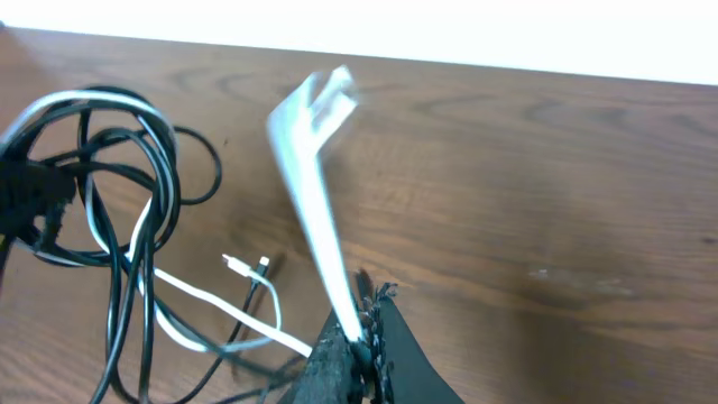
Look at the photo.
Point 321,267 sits 365 mm from the camera.
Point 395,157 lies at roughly 437 mm from the camera.
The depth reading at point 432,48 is 519 mm.
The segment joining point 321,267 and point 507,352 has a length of 183 mm.
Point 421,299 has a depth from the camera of 336 mm.
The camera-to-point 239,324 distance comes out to 341 mm.
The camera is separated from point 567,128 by 433 mm.
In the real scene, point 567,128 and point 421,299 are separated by 279 mm, point to point.
